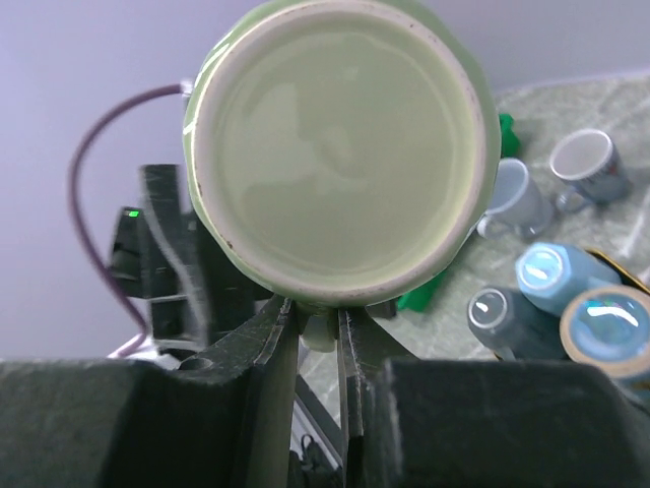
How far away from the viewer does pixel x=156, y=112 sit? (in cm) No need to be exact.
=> It's 67 cm away.
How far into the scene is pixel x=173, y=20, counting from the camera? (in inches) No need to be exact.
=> Depth: 26 in.
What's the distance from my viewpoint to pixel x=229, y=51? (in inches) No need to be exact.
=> The depth is 4 in.
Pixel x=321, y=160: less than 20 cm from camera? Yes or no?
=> Yes
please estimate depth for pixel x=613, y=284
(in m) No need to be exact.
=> Pixel x=613, y=284 sits about 0.42 m away.
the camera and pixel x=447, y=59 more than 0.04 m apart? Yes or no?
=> Yes
